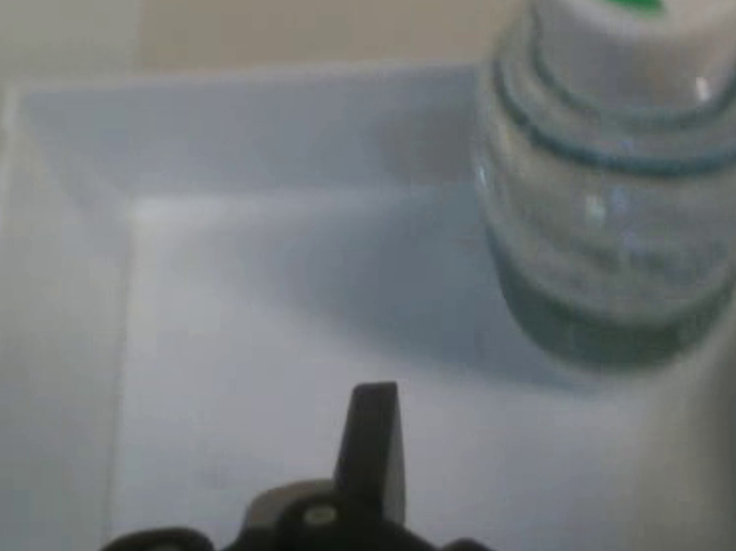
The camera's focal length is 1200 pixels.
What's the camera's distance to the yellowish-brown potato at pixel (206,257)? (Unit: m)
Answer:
No yellowish-brown potato in this image.
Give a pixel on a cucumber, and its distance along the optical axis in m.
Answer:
Not in frame.
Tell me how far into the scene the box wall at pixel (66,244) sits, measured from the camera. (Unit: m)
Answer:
0.318 m.
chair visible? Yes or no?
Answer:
No.
